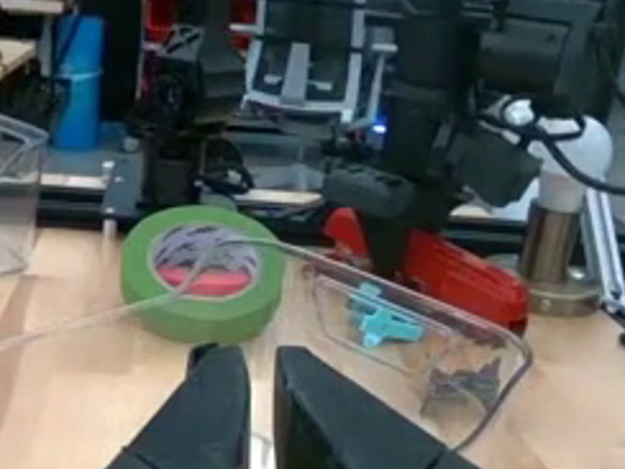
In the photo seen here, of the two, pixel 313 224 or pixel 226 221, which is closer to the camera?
pixel 226 221

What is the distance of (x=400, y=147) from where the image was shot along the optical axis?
2.012 ft

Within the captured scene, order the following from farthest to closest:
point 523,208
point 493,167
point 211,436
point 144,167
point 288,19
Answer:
point 288,19 → point 523,208 → point 144,167 → point 493,167 → point 211,436

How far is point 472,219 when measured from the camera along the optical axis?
85.9cm

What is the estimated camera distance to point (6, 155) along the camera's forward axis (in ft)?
2.144

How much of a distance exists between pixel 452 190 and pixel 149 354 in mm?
258

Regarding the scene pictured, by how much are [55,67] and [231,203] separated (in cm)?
316.8

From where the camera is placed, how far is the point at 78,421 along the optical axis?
0.442 meters

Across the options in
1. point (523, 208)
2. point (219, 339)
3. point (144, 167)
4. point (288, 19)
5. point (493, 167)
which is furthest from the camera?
point (288, 19)

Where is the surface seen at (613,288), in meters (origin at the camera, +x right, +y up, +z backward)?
(0.246, -0.045, -0.731)

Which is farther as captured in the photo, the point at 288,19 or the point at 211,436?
the point at 288,19

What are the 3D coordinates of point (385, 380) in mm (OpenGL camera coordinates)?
(45, -94, -543)

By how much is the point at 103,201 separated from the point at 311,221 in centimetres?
19.6

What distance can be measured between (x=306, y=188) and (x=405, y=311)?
38.1 centimetres

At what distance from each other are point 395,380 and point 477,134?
18.4cm

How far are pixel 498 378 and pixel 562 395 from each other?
40 mm

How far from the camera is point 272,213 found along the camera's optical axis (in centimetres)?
78.6

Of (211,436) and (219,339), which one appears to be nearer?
(211,436)

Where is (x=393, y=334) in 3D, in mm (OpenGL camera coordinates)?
(55, -71, -605)

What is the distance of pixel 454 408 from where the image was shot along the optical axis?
1.703ft

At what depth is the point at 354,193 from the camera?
582mm

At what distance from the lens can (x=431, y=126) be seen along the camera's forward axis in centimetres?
60.2

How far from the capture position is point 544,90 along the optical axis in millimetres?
563
